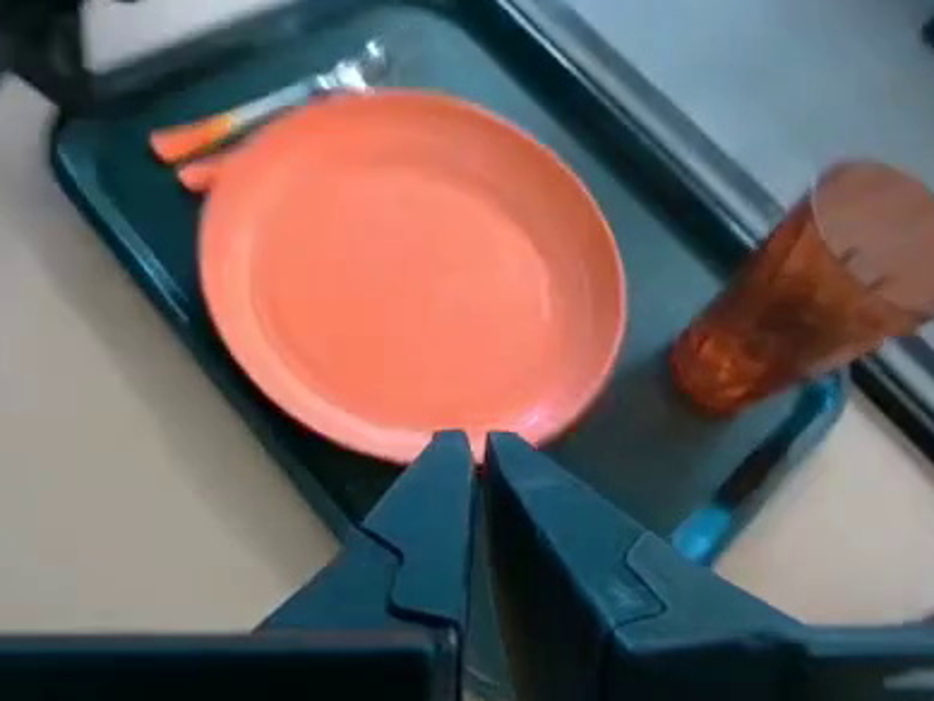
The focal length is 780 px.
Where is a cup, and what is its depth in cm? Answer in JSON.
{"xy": [858, 272], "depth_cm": 40.0}
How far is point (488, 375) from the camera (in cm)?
47.1
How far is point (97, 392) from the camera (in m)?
0.428
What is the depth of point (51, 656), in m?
0.035
